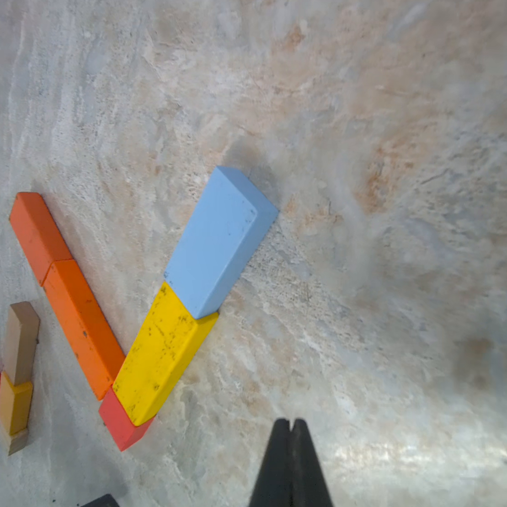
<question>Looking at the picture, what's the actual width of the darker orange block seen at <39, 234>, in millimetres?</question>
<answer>roughly 31 millimetres</answer>
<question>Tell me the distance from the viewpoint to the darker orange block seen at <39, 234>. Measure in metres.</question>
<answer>roughly 0.215 metres</answer>
